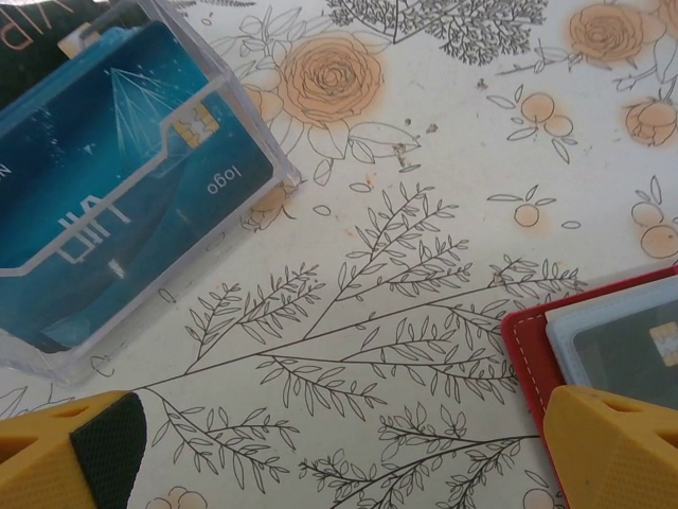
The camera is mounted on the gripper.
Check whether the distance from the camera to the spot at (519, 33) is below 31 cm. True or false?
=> true
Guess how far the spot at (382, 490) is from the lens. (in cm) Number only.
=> 12
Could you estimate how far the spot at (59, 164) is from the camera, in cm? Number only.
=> 11
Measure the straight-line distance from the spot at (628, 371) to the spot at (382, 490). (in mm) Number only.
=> 78
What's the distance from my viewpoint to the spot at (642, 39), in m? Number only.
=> 0.15
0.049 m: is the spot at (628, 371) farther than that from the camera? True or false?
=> true
